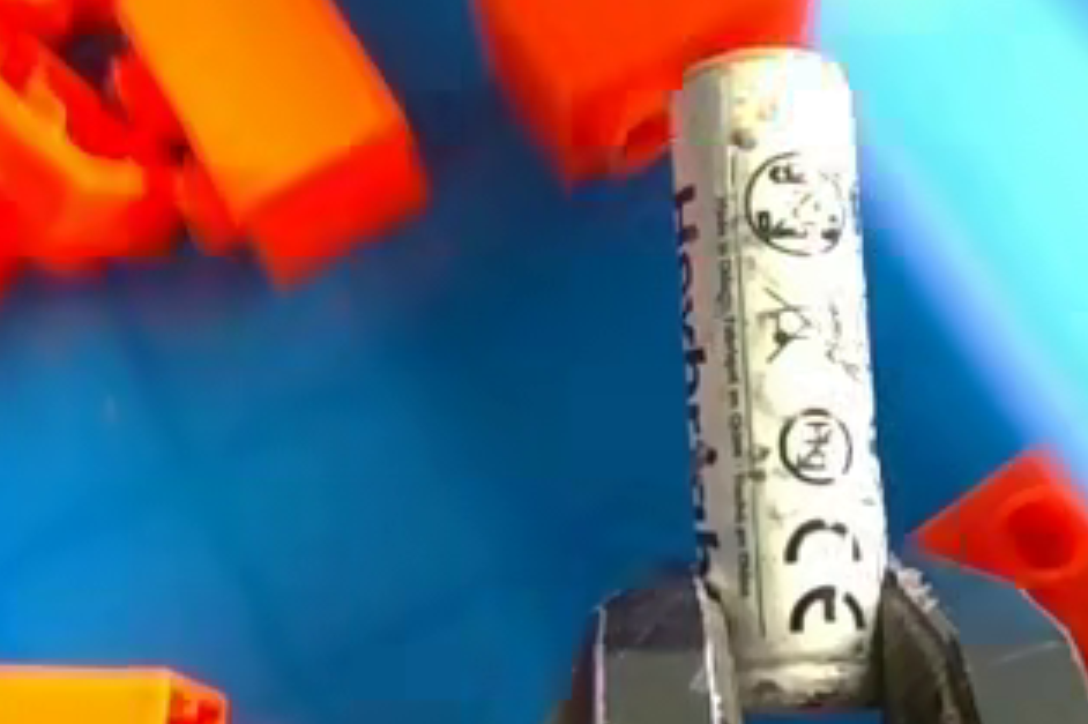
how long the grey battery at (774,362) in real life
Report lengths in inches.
1.9 inches
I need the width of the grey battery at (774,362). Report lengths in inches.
0.5 inches
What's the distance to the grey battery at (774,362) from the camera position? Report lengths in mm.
96 millimeters
